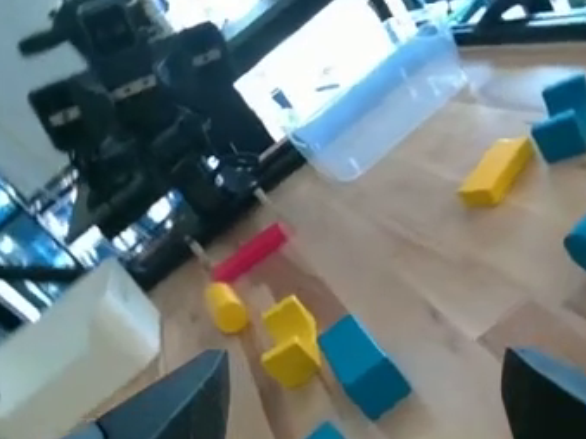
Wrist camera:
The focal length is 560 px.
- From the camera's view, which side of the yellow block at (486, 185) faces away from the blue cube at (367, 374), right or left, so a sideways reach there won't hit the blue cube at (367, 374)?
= right
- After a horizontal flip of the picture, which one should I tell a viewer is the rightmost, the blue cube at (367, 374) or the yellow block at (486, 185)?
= the blue cube
